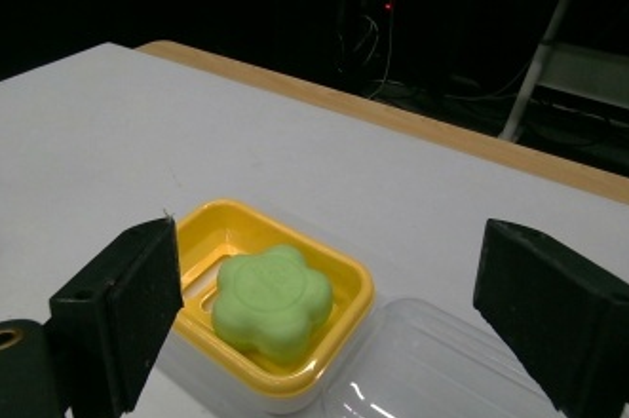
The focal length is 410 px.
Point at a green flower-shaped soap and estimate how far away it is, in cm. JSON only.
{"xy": [270, 308], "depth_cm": 20.6}
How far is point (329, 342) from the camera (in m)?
0.203
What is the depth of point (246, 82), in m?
0.532
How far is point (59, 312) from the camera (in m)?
0.064
